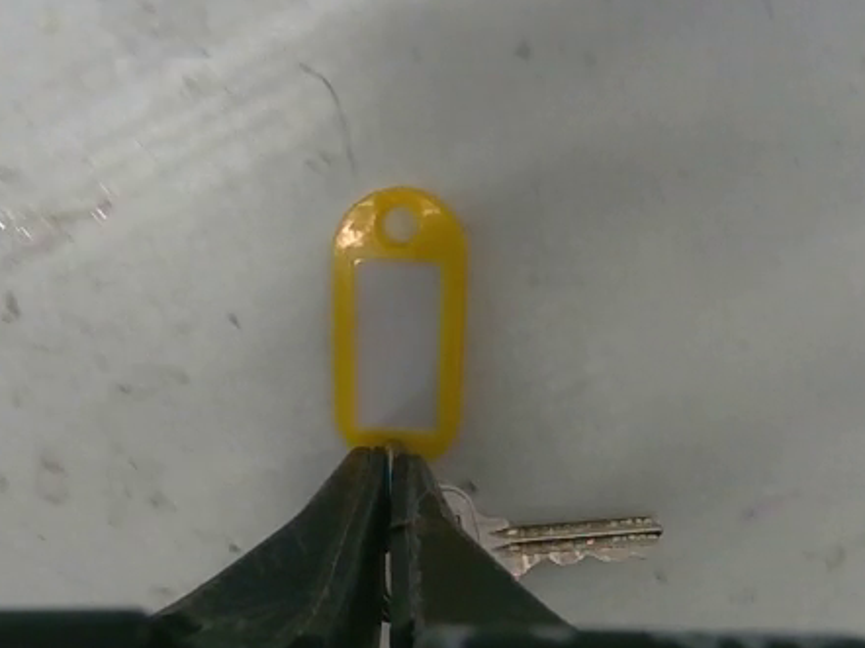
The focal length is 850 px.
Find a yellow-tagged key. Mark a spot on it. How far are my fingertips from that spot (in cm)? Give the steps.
Where the fingertips would meet: at (390, 467), depth ≈ 14.9 cm
Yellow-tagged key: at (398, 241), depth ≈ 14.0 cm
Ahead = object depth - fingertip depth = 14.0 - 14.9 = -0.9 cm
Right of the fingertips ≈ 0.2 cm
Down from the fingertips ≈ -3.8 cm
Straight-line distance = √(ahead² + right² + down²) = √((-0.9)² + 0.2² + (-3.8)²) = 3.9 cm
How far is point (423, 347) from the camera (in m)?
0.15
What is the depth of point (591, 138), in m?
0.14
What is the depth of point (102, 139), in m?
0.14
